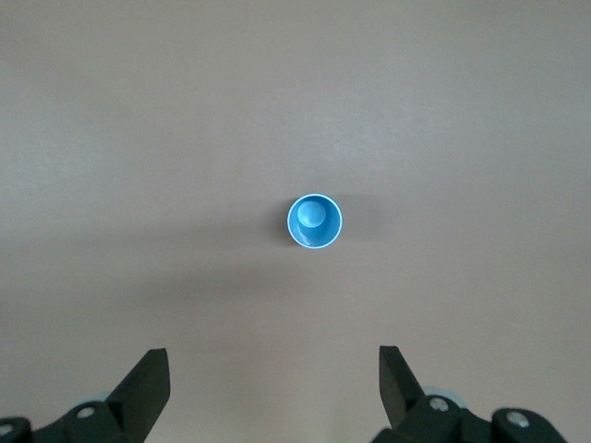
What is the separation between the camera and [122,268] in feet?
2.049

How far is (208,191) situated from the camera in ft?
1.980

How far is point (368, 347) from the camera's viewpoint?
63.9 cm

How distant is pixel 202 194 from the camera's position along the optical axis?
60.4 centimetres

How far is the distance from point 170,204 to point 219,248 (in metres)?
0.112

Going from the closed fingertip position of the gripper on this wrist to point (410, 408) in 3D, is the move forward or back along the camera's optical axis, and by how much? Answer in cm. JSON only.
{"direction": "back", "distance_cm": 5.3}

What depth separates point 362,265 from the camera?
2.028ft

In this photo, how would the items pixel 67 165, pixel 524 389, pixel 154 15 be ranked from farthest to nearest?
pixel 524 389
pixel 67 165
pixel 154 15

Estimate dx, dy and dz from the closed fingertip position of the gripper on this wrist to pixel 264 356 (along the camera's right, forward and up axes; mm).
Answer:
(-49, 481, -182)

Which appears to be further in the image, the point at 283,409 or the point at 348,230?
the point at 283,409

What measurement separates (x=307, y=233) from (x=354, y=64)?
0.929 feet

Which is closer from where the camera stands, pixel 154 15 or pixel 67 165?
pixel 154 15

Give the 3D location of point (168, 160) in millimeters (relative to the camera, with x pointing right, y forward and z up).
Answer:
(-217, 597, 105)

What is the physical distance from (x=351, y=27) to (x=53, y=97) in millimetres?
500

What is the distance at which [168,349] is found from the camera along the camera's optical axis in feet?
2.111

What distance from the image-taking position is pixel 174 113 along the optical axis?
585 mm

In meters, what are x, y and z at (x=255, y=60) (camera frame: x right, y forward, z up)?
(-0.068, 0.571, 0.261)

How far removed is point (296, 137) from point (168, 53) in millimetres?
246

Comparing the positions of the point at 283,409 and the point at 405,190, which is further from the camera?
the point at 283,409

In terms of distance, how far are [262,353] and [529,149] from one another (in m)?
0.575

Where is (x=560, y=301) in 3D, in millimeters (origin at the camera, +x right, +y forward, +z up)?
(462, 621, -138)

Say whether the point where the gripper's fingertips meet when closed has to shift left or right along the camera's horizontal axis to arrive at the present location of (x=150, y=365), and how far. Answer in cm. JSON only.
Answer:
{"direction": "left", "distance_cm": 4.5}

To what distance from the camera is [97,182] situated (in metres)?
0.604

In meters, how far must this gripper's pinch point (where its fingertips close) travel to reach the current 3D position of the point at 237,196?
0.461

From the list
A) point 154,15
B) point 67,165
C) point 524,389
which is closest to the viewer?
point 154,15

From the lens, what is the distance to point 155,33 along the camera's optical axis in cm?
56.7

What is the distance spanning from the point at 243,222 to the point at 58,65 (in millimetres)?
394
